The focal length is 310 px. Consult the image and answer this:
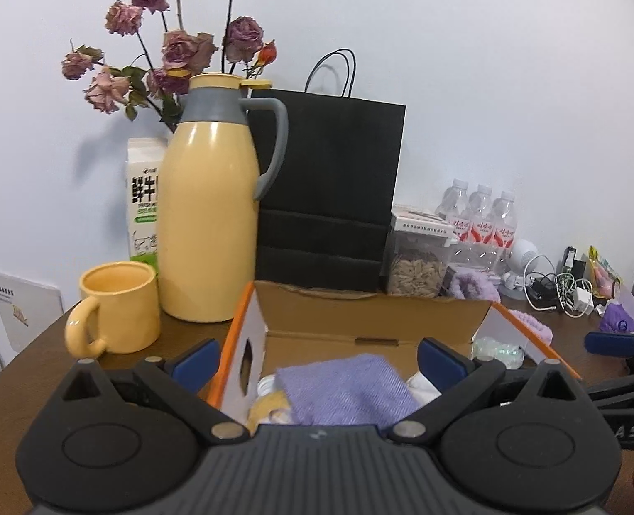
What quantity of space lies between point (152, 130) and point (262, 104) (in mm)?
366

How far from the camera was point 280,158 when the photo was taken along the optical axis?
1.162 feet

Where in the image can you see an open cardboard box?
[375, 315]

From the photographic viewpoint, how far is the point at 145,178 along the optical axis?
41.4cm

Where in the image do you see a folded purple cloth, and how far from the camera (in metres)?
(346,394), 0.204 metres

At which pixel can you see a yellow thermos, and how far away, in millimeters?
(209, 228), 349 millimeters

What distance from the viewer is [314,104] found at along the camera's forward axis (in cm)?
46.0

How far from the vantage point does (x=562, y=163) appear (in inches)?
22.70

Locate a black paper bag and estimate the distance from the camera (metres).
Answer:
(330, 190), 0.495 metres

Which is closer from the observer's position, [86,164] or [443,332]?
[443,332]

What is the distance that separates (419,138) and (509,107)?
25.1cm

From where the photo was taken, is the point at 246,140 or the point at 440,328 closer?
the point at 246,140

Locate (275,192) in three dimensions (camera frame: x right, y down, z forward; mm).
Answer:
(-68, -107, 500)

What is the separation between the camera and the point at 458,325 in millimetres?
392

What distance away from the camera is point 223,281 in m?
0.376

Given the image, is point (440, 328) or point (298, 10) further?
point (298, 10)

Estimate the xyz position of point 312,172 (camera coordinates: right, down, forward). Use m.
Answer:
(-0.008, -0.138, 0.490)

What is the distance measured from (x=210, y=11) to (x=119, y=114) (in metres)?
0.301

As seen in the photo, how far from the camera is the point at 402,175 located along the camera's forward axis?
59.6 cm

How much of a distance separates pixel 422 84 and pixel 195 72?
0.433 meters

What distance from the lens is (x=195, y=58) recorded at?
340mm
